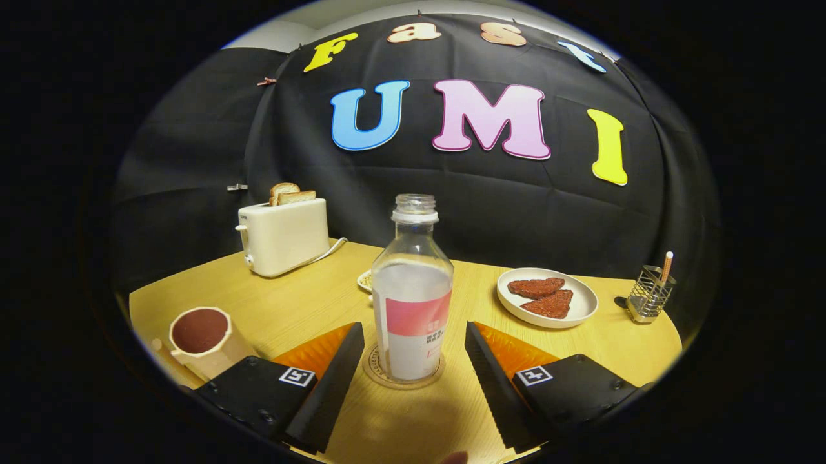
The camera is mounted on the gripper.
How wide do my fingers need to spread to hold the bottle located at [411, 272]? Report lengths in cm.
5.1cm.
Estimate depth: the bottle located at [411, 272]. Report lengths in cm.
12.4cm.
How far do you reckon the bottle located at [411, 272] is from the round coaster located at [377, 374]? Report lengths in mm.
132mm.
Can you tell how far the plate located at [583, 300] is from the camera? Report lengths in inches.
11.5in.
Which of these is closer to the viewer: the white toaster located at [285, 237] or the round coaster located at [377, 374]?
The round coaster.
